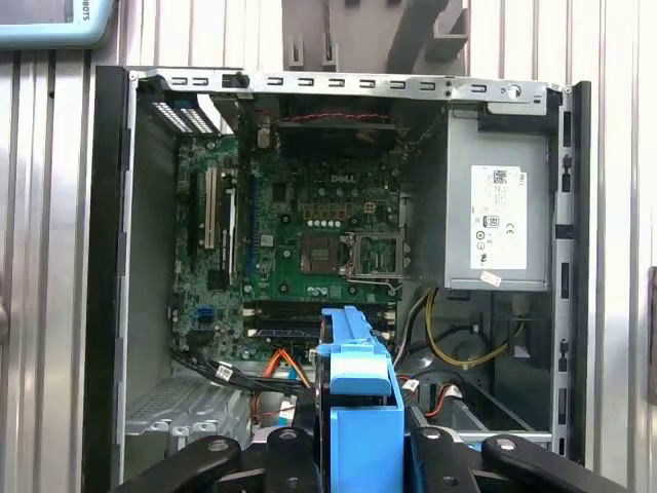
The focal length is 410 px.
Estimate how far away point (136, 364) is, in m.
0.36
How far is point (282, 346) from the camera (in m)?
0.43
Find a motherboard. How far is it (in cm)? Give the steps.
Location: (283, 238)
Endpoints: (176, 246), (405, 256)
Span in the image = √((405 - 176)² + (256 - 246)²) = 229 px
True span ≈ 24.6 cm
Depth = focal length · true span / span in the image = 410 · 24.6 / 229 = 44.0 cm
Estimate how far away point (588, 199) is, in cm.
29.4
